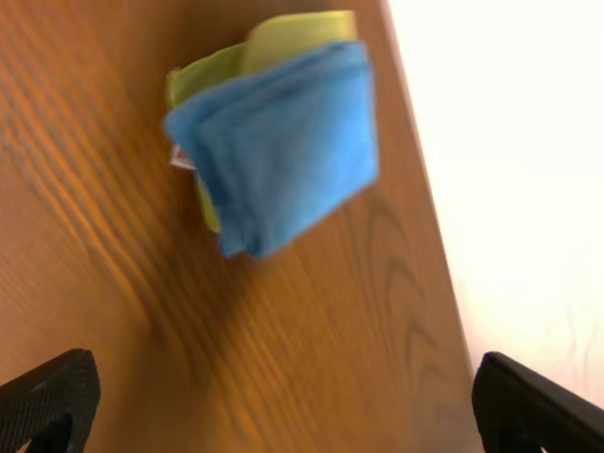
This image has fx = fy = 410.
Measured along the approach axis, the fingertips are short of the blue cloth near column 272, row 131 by 19.1 centimeters.
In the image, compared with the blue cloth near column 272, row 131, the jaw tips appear lower.
